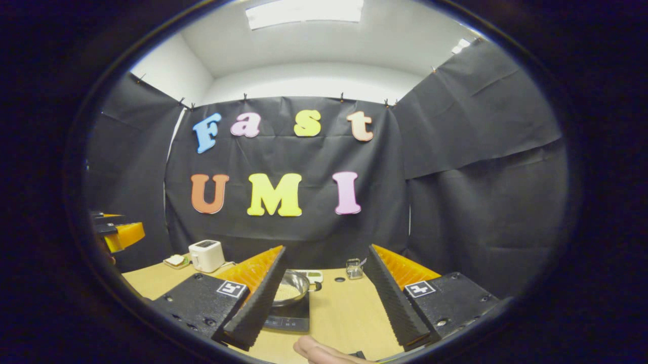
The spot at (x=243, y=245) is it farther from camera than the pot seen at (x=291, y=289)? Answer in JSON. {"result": true}
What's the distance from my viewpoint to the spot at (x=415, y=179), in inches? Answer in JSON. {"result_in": 37.7}
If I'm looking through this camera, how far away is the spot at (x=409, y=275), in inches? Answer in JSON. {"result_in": 3.5}
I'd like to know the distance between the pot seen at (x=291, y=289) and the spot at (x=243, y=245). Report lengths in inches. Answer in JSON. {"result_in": 22.4}
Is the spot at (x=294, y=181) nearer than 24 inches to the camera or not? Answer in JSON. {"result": false}
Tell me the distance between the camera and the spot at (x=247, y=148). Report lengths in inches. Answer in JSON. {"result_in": 41.0}
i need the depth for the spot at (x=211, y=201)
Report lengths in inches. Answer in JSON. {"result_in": 36.3}
